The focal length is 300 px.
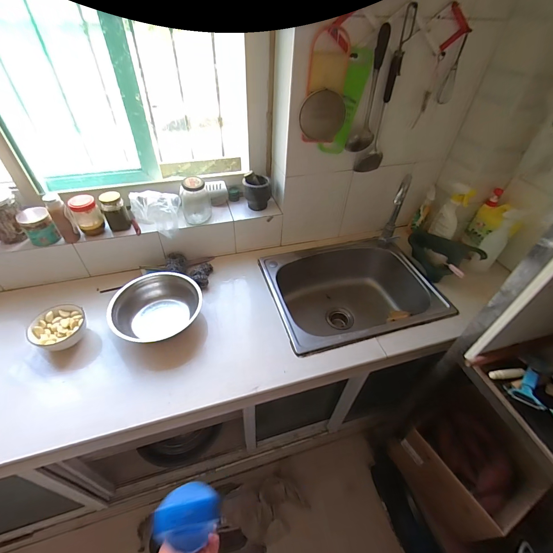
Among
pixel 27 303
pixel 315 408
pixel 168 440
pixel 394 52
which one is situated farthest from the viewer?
pixel 315 408

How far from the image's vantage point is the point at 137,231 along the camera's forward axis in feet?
3.209

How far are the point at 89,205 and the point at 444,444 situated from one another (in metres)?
1.407

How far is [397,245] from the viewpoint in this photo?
1208 mm

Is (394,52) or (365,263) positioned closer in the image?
(394,52)

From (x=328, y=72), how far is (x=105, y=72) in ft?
2.453

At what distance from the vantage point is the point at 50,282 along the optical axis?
1.009m

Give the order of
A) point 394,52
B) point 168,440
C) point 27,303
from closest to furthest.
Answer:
point 394,52, point 27,303, point 168,440

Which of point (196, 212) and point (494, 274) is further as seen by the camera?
point (494, 274)

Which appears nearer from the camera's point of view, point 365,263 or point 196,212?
point 196,212

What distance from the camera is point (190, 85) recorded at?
1102mm

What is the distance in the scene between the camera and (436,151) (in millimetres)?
1151

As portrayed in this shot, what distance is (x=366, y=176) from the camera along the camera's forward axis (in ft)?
3.536

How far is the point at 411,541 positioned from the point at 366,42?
168.2 centimetres

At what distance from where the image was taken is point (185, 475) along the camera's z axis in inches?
46.58

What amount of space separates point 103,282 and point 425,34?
1213 mm

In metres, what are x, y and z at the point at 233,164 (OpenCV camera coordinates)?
(-0.193, -0.501, 1.327)

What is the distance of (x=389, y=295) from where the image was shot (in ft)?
3.976

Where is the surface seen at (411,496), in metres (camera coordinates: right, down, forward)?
(0.527, 0.858, 1.153)

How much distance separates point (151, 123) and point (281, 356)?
0.984 metres

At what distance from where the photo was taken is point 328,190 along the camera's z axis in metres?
1.109

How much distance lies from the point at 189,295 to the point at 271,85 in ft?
2.305

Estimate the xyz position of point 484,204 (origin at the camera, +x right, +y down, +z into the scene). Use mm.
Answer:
(798, -275, 1137)
